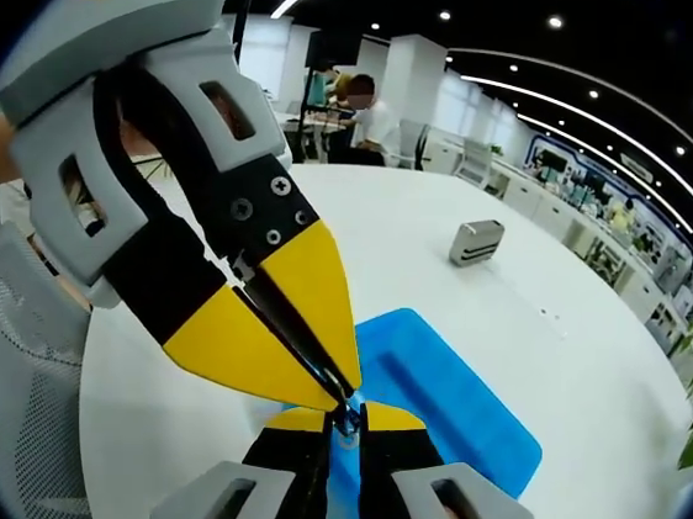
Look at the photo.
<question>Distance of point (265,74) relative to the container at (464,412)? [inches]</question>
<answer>180.3 in.</answer>
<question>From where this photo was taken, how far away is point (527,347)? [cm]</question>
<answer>27.0 cm.</answer>
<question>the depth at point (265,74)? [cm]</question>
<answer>324.1 cm.</answer>
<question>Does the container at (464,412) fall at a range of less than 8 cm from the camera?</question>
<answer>No.</answer>
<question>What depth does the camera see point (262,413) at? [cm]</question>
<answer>16.7 cm.</answer>
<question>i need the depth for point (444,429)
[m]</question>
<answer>0.169 m.</answer>
